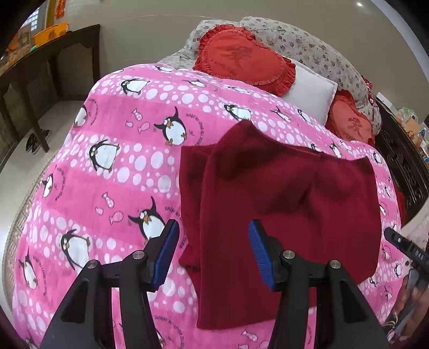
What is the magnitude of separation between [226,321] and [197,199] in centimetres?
14.4

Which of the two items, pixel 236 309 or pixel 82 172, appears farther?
pixel 82 172

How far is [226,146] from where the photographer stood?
0.568 feet

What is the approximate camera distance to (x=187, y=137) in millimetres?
227

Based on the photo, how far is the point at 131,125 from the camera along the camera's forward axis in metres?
0.222

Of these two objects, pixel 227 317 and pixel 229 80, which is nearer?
pixel 227 317

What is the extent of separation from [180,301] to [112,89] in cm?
33.4

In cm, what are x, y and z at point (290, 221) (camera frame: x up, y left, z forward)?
(-5.7, -10.3, 20.3)

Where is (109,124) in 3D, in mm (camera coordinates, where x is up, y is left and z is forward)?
(88, 167, 215)

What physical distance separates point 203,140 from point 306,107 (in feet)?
1.995

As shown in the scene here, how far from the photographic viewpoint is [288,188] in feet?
0.615

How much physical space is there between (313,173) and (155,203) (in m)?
0.214

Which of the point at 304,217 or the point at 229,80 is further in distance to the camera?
the point at 229,80

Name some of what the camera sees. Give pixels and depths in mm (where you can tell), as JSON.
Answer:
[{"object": "white pillow", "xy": [308, 94], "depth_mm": 571}, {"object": "dark red knitted garment", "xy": [281, 204], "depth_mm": 197}, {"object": "dark wooden table", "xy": [40, 67]}, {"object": "floral bolster", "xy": [308, 45]}, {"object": "pink penguin blanket", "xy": [112, 166], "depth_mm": 201}]

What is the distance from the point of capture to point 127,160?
20.9 centimetres

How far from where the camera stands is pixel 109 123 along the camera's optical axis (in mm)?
215

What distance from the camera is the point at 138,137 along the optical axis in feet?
0.725

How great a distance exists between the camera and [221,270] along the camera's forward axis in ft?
0.518
